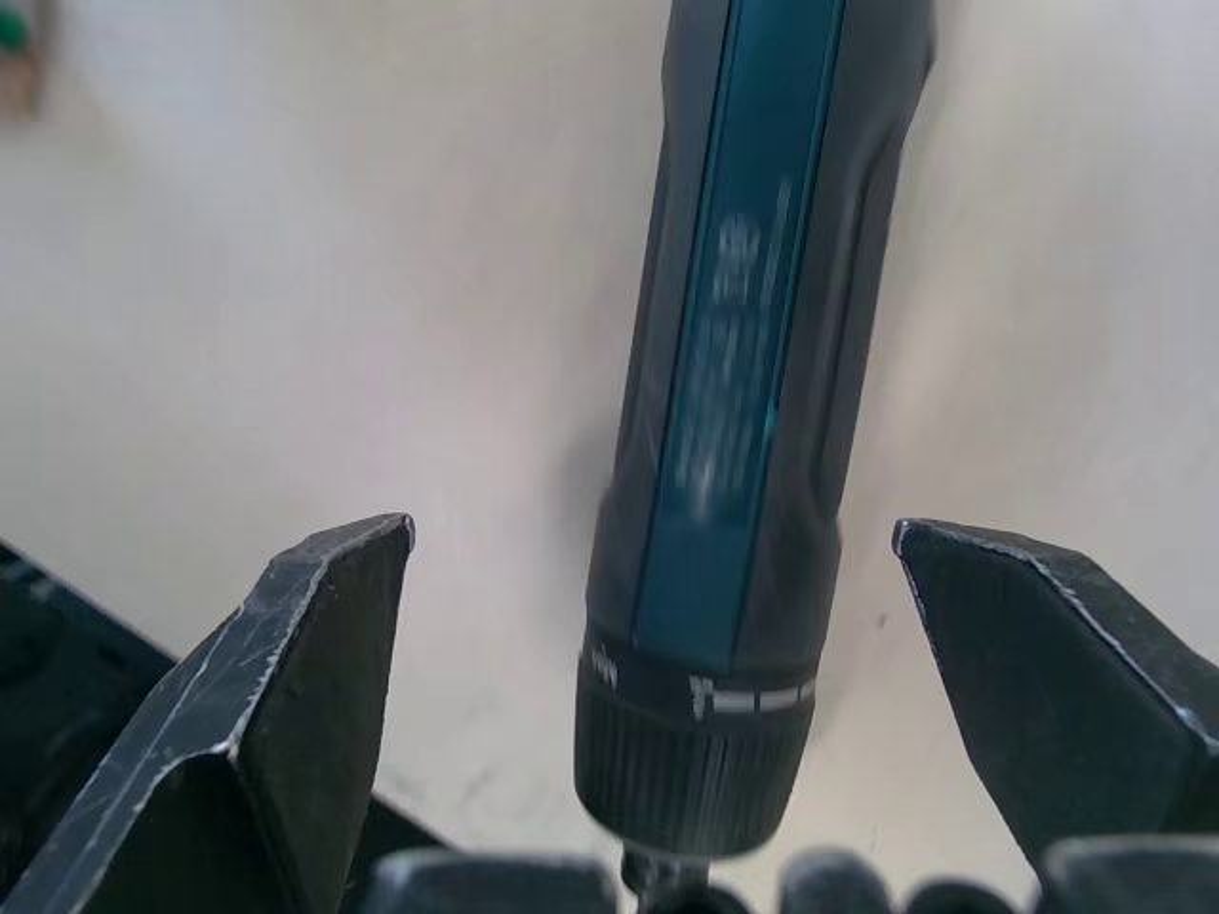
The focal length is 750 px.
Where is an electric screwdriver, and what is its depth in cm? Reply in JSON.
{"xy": [789, 94], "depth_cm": 9.9}
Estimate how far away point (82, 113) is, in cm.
14.7
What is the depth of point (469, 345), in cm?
14.1
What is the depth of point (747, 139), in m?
0.100
